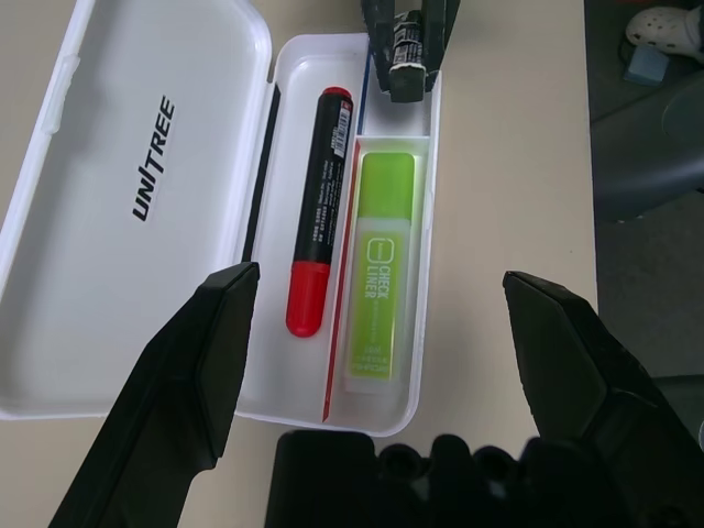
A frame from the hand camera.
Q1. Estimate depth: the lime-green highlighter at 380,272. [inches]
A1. 7.5 in

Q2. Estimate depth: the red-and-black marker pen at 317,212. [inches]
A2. 7.9 in

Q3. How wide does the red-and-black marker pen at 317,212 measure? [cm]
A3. 1.6 cm

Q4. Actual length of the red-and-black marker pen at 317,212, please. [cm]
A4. 12.5 cm

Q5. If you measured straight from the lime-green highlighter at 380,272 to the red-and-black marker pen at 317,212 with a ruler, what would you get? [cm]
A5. 4.0 cm

